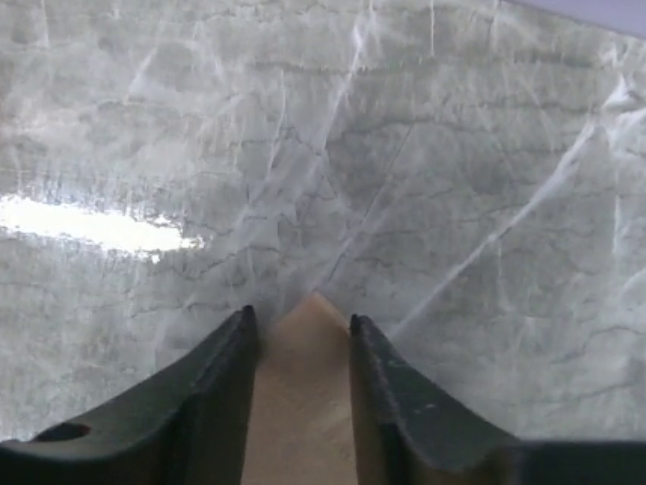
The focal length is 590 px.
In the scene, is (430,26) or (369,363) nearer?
(369,363)

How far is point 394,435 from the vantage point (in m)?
0.075

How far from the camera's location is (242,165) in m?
0.152

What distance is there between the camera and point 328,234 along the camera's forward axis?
0.155 m

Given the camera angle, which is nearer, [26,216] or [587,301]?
[26,216]

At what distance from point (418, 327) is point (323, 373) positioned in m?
0.029

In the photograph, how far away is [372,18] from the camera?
0.507ft

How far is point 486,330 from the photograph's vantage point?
16.2cm

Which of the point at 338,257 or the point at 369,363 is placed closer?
the point at 369,363

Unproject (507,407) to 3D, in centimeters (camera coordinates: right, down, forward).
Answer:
(5.2, 4.6, 16.4)

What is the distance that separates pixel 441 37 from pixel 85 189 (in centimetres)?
10.0

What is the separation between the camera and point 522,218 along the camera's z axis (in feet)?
0.533

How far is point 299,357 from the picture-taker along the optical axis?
155 mm

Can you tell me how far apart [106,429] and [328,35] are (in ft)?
0.373

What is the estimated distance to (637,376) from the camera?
0.555 ft

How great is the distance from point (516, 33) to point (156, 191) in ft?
0.343

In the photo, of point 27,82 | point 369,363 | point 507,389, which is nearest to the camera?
point 369,363

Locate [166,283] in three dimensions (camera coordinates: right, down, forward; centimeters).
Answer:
(-4.0, 1.0, 15.0)

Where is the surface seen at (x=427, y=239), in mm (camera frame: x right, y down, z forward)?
(28, -1, 159)

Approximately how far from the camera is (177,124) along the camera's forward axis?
149mm

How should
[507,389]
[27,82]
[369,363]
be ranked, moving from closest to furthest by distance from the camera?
[369,363], [27,82], [507,389]

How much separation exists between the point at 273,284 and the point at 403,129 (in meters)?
0.053

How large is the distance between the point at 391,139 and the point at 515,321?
0.199ft
